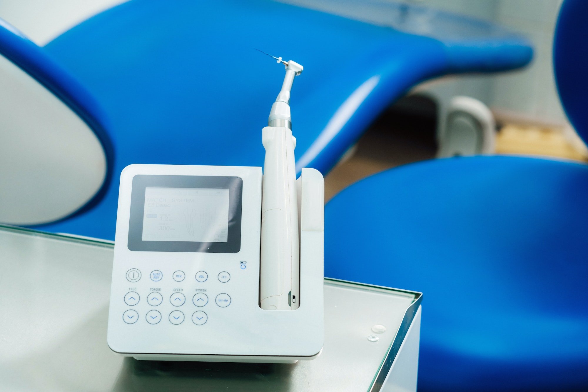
Operator: How far does the camera sit from the handpiece?
A. 105 cm
B. 63 cm
C. 38 cm
D. 23 cm
Robot: B
Operator: Report the depth value at the white plastic housing at (242, 285).
A. 63 cm
B. 116 cm
C. 34 cm
Robot: A
Operator: What's the depth of the spot at pixel (189, 244) in this frame?
A. 35 cm
B. 64 cm
C. 118 cm
Robot: B
Operator: I'm wondering how far the white plastic housing at (242, 285) is from the dental equipment at (222, 256).
A. 3 cm
B. 5 cm
Robot: A
Operator: Compute the depth of the dental equipment at (222, 256) in camera coordinates.
A. 31 cm
B. 64 cm
C. 132 cm
Robot: B
Operator: Does the contra-angle head lie beyond 110 cm of the camera?
A. No
B. Yes
Robot: A
